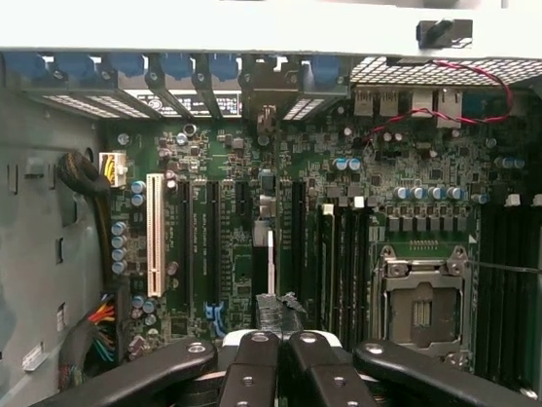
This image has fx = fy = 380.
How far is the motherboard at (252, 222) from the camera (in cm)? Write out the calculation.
Physical size ≈ 27.3 cm
Endpoints: (113, 219), (481, 229)
Apparent size = √((481 - 113)² + (229 - 219)²) = 368 px
Distance = focal length × physical size / apparent size = 380 × 27.3 / 368 = 28.2 cm
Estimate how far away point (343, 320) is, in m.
0.284
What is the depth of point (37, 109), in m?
0.192
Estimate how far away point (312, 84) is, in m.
0.169
